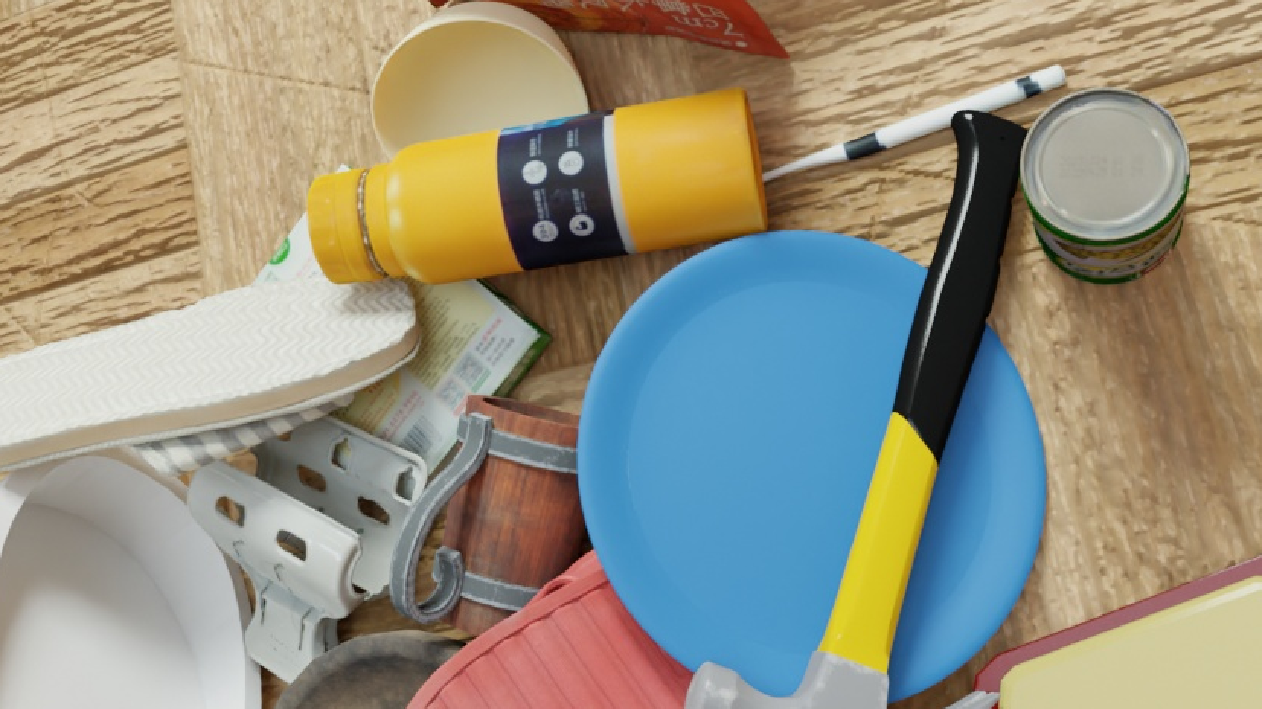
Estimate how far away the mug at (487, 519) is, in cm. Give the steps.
Opposite edges: (475, 396), (475, 635)
Actual size across the view ≈ 12.2 cm
Size in pixels = 635 - 396 = 239 px
Focal length ≈ 1400 px
Distance from the camera = focal length × actual size / size in pixels = 1400 × 12.2 / 239 = 71.5 cm
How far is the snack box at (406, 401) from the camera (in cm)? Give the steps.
Opposite edges: (290, 228), (510, 391)
Actual size across the view ≈ 15.8 cm
Size in pixels = √((510 - 290)² + (391 - 228)²) = 274 px
Distance from the camera = focal length × actual size / size in pixels = 1400 × 15.8 / 274 = 80.7 cm
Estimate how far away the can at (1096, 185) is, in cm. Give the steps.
Opposite edges: (1106, 89), (1106, 283)
Actual size across the view ≈ 8.7 cm
Size in pixels = 283 - 89 = 194 px
Distance from the camera = focal length × actual size / size in pixels = 1400 × 8.7 / 194 = 62.8 cm
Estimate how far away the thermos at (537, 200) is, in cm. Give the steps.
Opposite edges: (308, 234), (760, 159)
Actual size across the view ≈ 23.9 cm
Size in pixels = √((760 - 308)² + (234 - 159)²) = 458 px
Distance from the camera = focal length × actual size / size in pixels = 1400 × 23.9 / 458 = 73.1 cm
